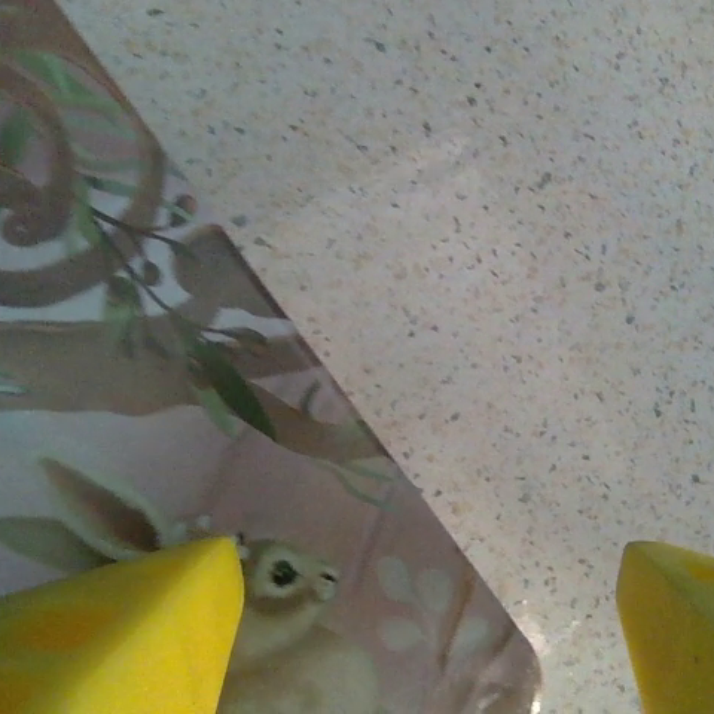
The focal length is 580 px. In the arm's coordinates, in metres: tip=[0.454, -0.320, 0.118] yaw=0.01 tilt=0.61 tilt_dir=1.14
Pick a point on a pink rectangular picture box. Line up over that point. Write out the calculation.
Pink rectangular picture box: pixel (168, 446)
Going straight down, the gripper lands at: (405, 545)
Gap right in the picture ≈ -0.041 m
Gap up in the picture ≈ 0.019 m
Picture right, in the arm's axes = (cos(yaw), sin(yaw)) = (cos(0.01), sin(0.01)) = (1.000, 0.010)
Picture up, in the arm's axes = (-sin(yaw), cos(yaw)) = (-0.010, 1.000)
Move = gap right × picture right + gap up × picture up = -0.041 × (1.000, 0.010) + 0.019 × (-0.010, 1.000) = (-0.041, 0.019) m
Goal = tip + move = (0.454, -0.320) + (-0.041, 0.019) = (0.413, -0.301) m
Length of the move = √((-0.041)² + 0.019²) = 0.045 m
Already lined up (within 0.02 m)? 0.045 ≥ 0.02, so no
